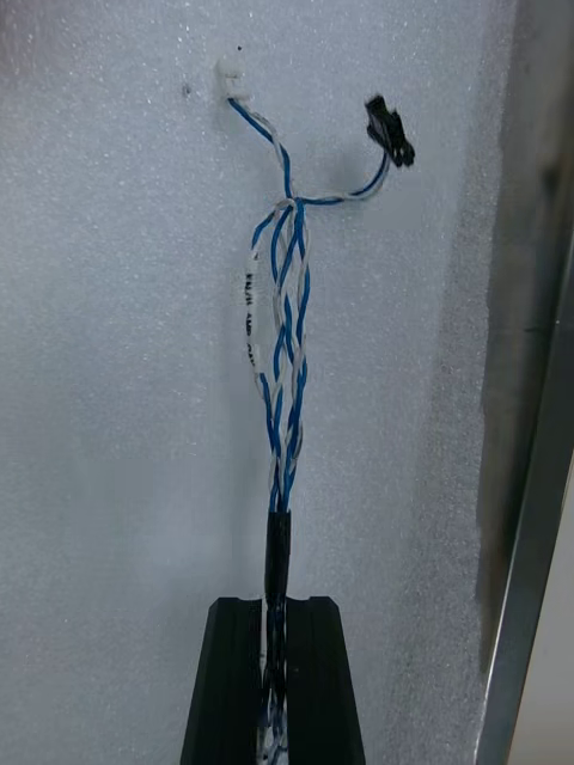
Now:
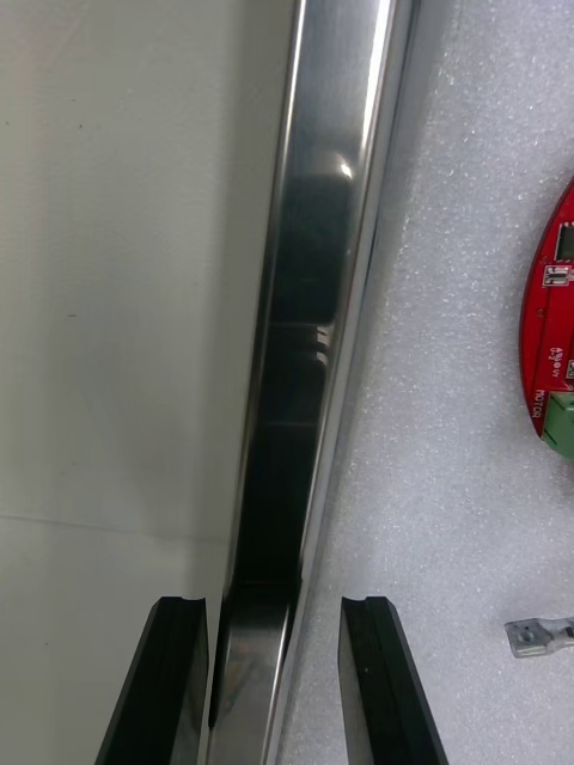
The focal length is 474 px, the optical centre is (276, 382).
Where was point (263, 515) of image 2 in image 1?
out of view
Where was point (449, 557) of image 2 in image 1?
out of view
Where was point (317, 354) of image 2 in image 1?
out of view
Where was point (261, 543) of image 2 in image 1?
out of view
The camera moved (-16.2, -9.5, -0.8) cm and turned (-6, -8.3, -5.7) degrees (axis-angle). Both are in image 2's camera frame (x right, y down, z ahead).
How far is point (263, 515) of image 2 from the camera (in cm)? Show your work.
Same point in image 1: out of view, so can't triangulate
Estimated depth ≈ 7.8 cm
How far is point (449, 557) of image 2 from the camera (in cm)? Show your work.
Same point in image 1: out of view, so can't triangulate
Estimated depth ≈ 10.8 cm
